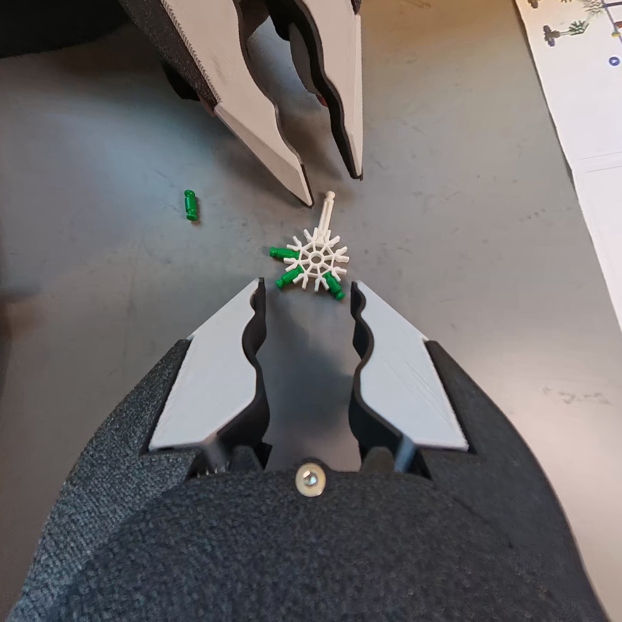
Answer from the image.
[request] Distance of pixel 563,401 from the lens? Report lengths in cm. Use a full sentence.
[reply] The picture puts pixel 563,401 at a depth of 14.8 centimetres.
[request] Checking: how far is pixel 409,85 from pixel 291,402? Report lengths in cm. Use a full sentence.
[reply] The 3D distance between pixel 409,85 and pixel 291,402 comes to 21.7 centimetres.
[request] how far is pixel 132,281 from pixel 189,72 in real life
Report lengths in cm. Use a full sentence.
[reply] Pixel 189,72 and pixel 132,281 sit about 11.2 centimetres from each other.
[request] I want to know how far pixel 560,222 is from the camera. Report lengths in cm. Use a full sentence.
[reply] The distance from the camera to pixel 560,222 is 16.2 centimetres.
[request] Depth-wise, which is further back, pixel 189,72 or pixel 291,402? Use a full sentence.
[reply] Depth comparison of pixel 189,72 and pixel 291,402: the farther is pixel 291,402.
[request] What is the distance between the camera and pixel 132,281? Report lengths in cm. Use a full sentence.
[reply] Measured from the camera, pixel 132,281 is 15.9 centimetres away.
